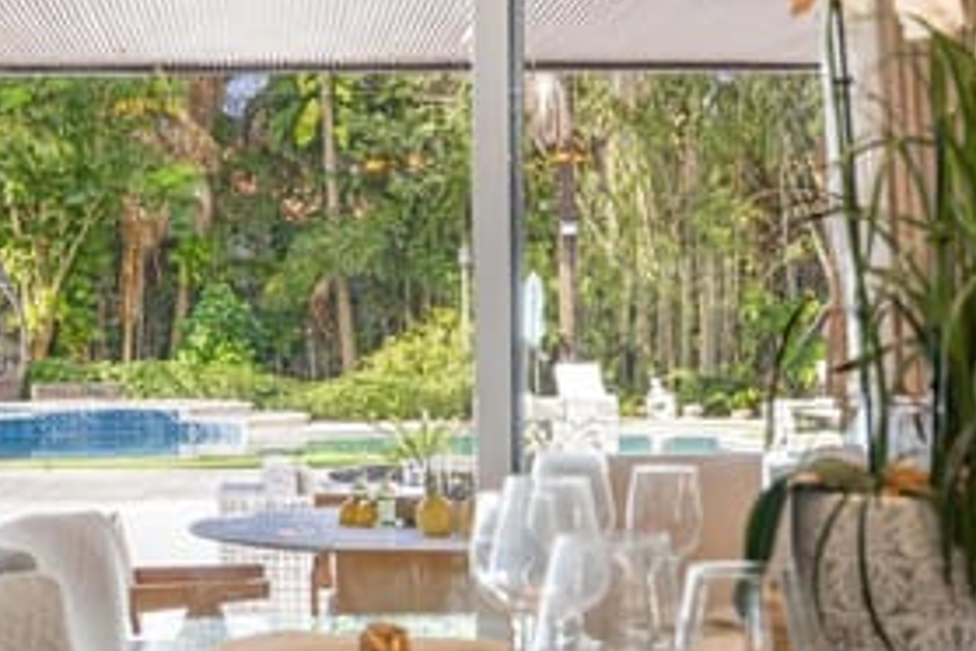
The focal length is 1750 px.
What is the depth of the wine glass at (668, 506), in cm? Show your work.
Endpoints: (680, 464), (680, 562)
True size ≈ 10.4 cm
Size in pixels = 562 - 464 = 98 px
Depth = focal length · true size / size in pixels = 1750 · 10.4 / 98 = 185.7 cm
